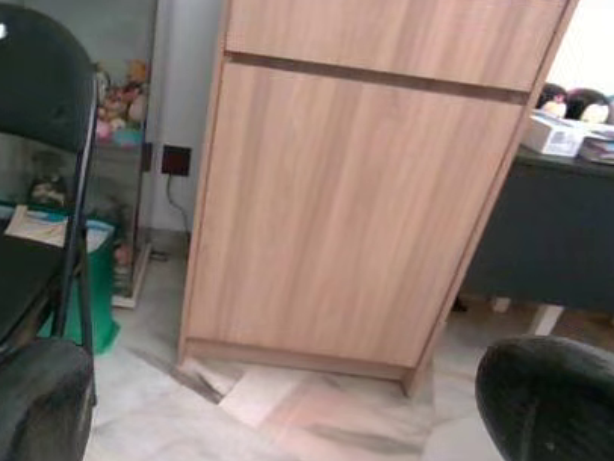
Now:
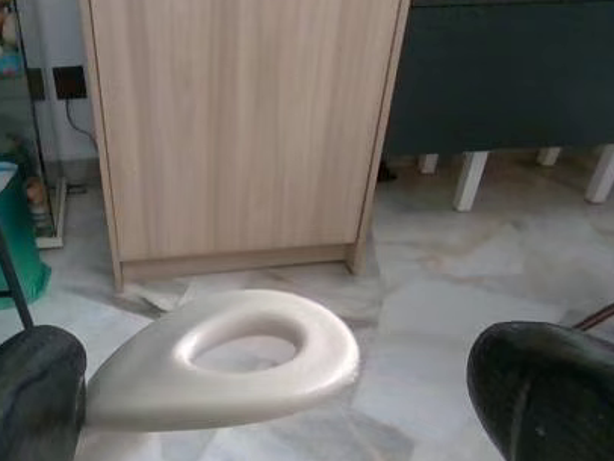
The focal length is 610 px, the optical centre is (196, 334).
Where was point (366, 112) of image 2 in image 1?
[451, 250]
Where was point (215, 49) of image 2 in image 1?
[321, 167]
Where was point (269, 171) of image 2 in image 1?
[347, 284]
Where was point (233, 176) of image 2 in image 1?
[311, 281]
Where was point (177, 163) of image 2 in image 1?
[262, 260]
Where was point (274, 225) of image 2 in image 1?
[340, 335]
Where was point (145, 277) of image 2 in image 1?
[207, 356]
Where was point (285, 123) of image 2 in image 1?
[371, 244]
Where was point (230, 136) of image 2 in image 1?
[317, 246]
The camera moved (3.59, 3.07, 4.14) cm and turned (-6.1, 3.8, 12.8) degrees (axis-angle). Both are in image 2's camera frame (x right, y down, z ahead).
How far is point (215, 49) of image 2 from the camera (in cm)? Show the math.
In image 1: (321, 167)
Lens distortion: small
Without the rotation = (321, 167) rotated by (6.1, -3.8, -12.8) degrees = (235, 77)
Parallax in y = 77 - 49 = 28 px
Pixels from centre = 77 - 334 = -257 px
Depth = (focal length · move down - pixels from centre · move ahead) / parallax = (610 · 3.07 - (-257) · 4.14) / 28 = (1872.7 - (-1063.98)) / 28 = 2936.68 / 28 = 104.9 cm
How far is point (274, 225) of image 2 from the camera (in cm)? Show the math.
In image 1: (340, 335)
Lens distortion: small
Without the rotation = (340, 335) rotated by (6.1, -3.8, -12.8) degrees = (289, 243)
Parallax in y = 243 - 225 = 18 px
Pixels from centre = 243 - 334 = -91 px
Depth = (focal length · move down - pixels from centre · move ahead) / parallax = (610 · 3.07 - (-91) · 4.14) / 18 = (1872.7 - (-376.74)) / 18 = 2249.44 / 18 = 125.0 cm
